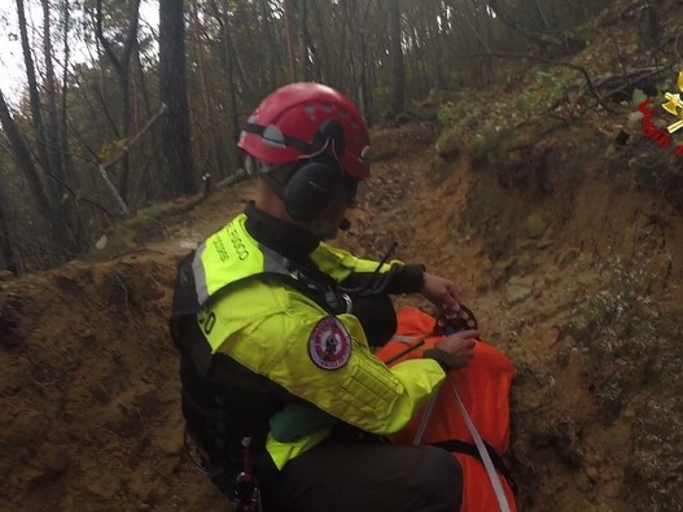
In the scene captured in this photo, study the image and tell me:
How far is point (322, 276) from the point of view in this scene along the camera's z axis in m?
2.34

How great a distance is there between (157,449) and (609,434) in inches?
92.4

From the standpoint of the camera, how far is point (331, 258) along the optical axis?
299 cm

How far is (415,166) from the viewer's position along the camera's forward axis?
6.05m

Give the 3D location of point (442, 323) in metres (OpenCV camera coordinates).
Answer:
(0.51, 0.34, 3.05)

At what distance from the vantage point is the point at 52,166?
10.3 metres

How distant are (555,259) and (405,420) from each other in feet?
6.96

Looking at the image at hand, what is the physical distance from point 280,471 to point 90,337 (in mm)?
1855

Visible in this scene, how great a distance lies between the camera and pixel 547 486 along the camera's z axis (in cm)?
293

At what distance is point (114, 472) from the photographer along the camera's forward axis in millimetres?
3090

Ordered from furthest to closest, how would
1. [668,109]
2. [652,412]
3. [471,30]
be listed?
[471,30]
[668,109]
[652,412]

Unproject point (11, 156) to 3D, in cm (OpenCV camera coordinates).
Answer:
(-702, -212, 1238)

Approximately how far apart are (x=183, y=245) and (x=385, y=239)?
5.64 feet

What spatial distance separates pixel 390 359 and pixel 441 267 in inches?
69.6

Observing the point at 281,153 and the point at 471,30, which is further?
the point at 471,30

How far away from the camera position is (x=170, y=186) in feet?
24.0

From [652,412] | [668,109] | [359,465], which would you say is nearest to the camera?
[359,465]

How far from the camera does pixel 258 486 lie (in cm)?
220

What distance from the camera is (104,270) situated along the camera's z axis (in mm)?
3803

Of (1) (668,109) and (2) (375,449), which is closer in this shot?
(2) (375,449)

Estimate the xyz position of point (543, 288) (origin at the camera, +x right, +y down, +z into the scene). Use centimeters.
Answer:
(124, 20, 371)

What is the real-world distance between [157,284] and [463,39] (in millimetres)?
6926
